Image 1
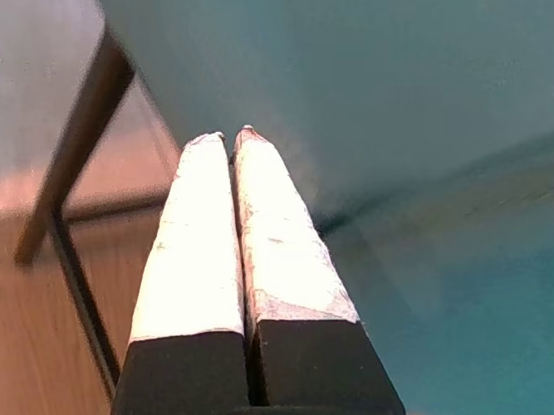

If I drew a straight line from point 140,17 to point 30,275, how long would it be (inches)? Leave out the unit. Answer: 23.2
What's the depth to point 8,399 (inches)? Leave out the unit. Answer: 25.6
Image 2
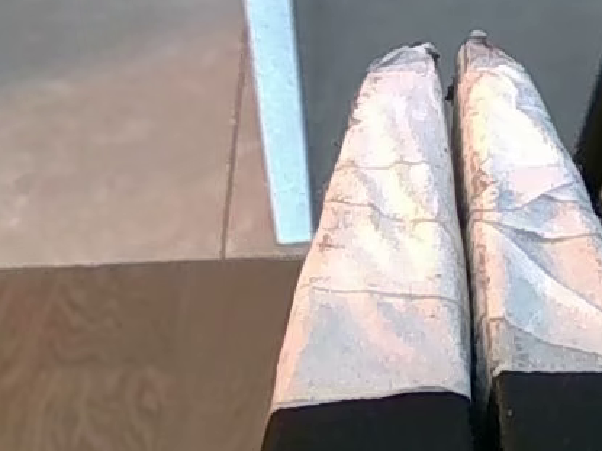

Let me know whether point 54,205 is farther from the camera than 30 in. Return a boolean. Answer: True
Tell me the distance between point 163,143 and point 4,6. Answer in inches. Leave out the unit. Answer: 17.3
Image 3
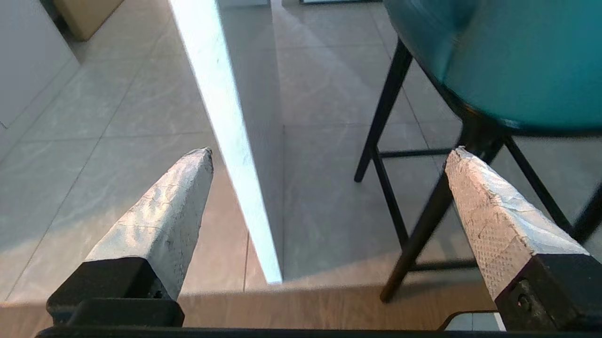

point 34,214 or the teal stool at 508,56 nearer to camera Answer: teal stool at 508,56
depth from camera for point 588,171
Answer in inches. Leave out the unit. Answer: 38.2
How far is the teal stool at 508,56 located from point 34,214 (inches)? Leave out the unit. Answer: 49.1
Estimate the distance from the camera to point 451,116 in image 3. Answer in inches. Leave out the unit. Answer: 45.9
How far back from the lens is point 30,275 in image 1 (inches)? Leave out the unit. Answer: 29.2
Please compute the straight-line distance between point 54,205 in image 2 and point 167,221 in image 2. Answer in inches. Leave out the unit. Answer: 5.5
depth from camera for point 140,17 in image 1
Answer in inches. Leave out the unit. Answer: 10.6
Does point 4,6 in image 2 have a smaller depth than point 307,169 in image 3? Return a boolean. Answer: False
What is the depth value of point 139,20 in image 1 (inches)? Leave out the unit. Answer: 10.7
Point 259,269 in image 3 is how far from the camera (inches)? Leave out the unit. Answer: 31.9
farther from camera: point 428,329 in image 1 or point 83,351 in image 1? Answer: point 83,351 in image 1
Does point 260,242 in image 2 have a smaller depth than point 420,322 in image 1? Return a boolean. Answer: False
